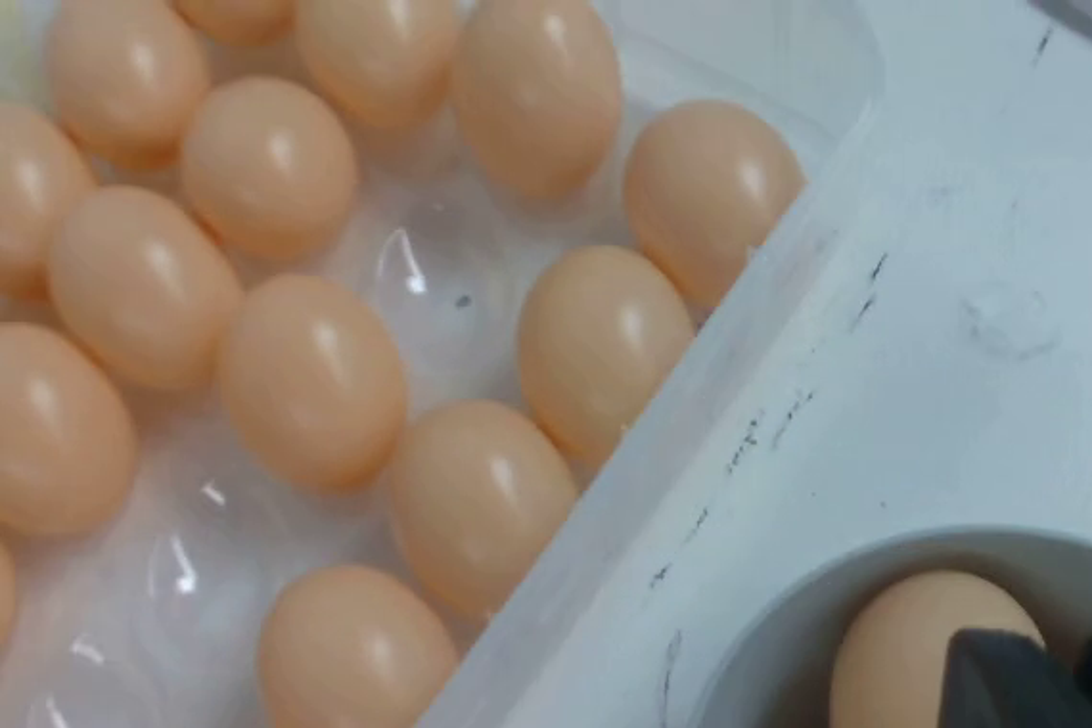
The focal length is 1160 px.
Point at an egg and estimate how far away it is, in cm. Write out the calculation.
Location: (539, 71)
Edge pixels: (453, 100), (621, 100)
Size in the image = 621 - 453 = 168 px
Actual size: about 4.2 cm
Depth = focal length * actual size / size in the image = 1160 * 4.2 / 168 = 29.0 cm
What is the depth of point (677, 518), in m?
0.30
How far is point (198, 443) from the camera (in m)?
0.30
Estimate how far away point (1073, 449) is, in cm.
28.3
